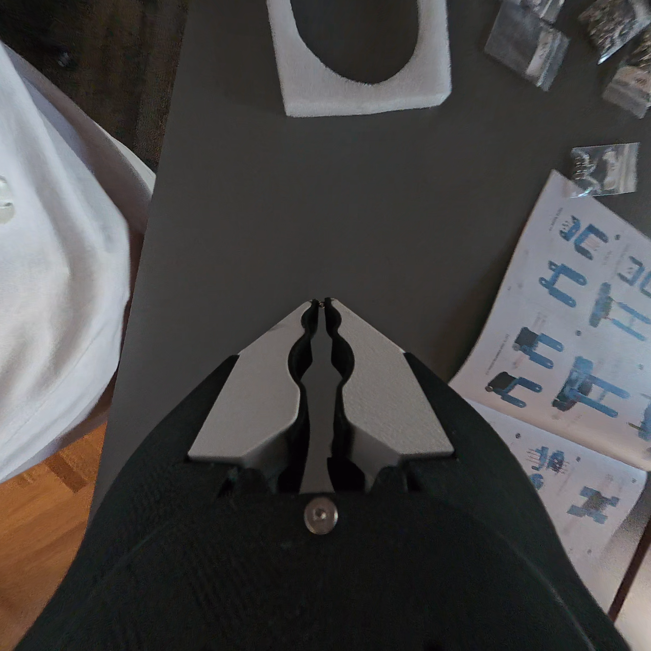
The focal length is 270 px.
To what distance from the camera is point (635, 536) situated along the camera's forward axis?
0.321 m

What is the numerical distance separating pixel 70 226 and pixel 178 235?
54 millimetres

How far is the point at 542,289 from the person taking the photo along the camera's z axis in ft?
0.784

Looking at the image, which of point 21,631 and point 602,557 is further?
point 21,631

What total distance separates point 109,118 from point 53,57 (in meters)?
0.200

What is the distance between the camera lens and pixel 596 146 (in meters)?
0.230

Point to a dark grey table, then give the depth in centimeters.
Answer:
(317, 211), 20.0 centimeters

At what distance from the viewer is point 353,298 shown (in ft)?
0.709

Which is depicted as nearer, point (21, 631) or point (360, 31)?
point (360, 31)

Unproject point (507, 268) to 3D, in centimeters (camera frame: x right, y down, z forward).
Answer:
(15.6, -4.9, 23.5)

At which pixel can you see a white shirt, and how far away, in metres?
(53, 247), 0.146 metres

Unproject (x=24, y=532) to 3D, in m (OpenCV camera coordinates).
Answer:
(-1.321, 0.909, 1.199)

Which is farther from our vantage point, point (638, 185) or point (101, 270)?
point (638, 185)

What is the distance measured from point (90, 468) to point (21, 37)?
162.0 cm

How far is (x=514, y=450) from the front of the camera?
26.5 cm

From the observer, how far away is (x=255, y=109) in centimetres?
18.2

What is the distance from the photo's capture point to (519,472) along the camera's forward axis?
6.1 centimetres

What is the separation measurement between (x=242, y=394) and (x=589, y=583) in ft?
1.632

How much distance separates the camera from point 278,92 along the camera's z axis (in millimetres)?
182
